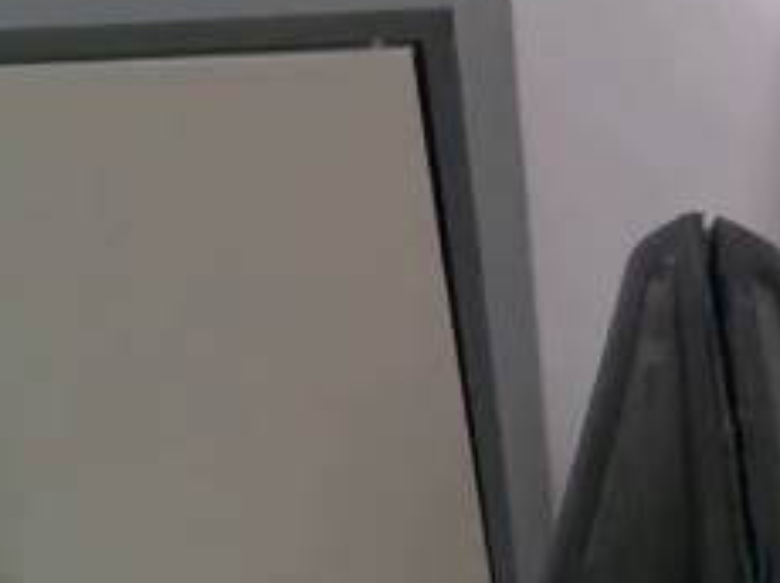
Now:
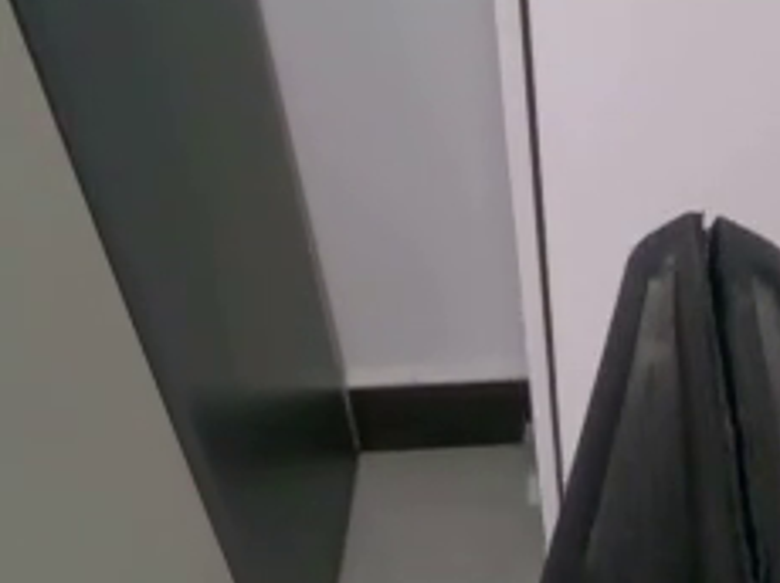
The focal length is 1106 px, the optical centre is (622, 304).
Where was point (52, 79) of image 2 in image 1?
[507, 569]
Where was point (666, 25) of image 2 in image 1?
out of view
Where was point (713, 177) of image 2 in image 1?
out of view
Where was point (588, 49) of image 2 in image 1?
out of view
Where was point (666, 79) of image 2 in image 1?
out of view
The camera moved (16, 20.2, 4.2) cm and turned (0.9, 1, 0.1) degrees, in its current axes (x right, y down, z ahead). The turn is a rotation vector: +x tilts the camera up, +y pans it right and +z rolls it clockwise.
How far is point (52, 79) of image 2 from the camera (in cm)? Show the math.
Match in image 1: (507, 569)
Lens distortion: small
With the camera's turn undone = (507, 569) rotated by (-0.9, -1, -0.1) degrees = (487, 588)
Parallax in y = 588 - 79 = 509 px
Pixels from centre = 588 - 304 = 284 px
Depth = (focal length × move down - pixels from centre × move ahead) / parallax = (1106 × 20.2 - 284 × 4.2) / 509 = (22341.2 - 1192.8) / 509 = 21148.4 / 509 = 41.5 cm
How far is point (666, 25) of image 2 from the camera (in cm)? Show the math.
Match in image 1: out of view, so can't triangulate
Estimated depth ≈ 40.9 cm
